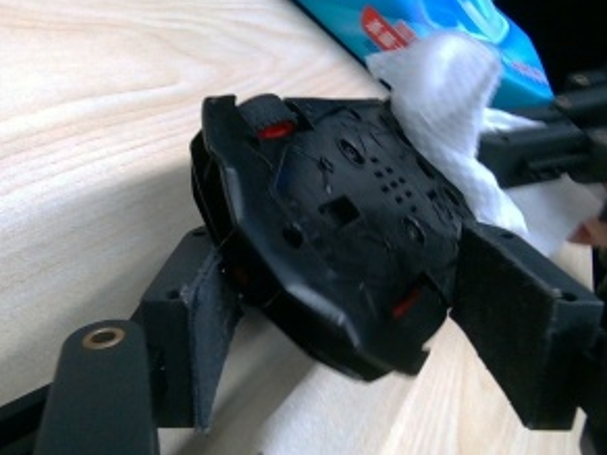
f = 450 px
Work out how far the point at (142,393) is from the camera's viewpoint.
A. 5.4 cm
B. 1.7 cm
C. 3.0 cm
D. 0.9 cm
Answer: A. 5.4 cm
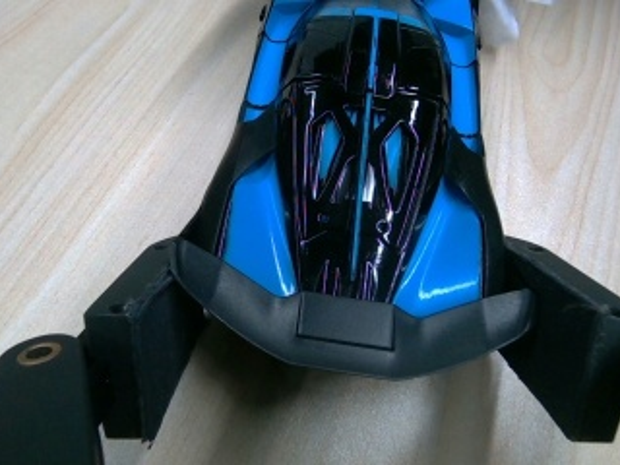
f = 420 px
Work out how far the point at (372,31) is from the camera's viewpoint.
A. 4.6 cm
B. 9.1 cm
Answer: B. 9.1 cm
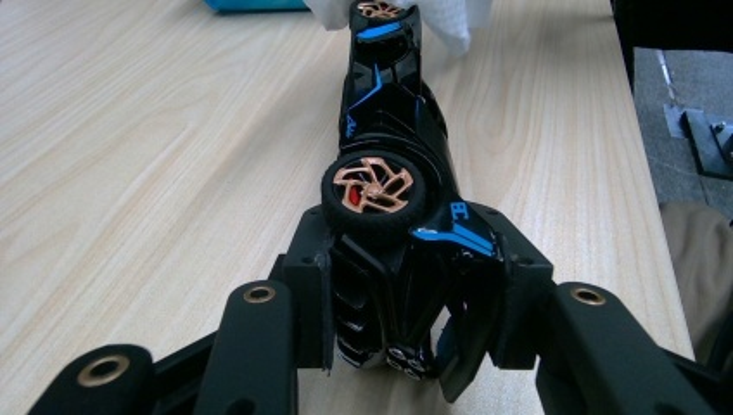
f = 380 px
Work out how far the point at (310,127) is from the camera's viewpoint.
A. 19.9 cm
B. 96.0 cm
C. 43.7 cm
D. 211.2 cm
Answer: A. 19.9 cm
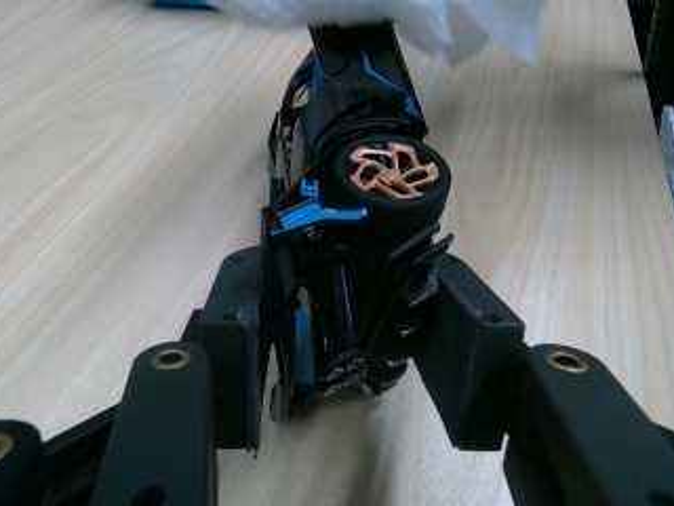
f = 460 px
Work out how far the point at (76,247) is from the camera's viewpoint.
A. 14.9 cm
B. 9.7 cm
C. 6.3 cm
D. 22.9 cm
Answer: A. 14.9 cm
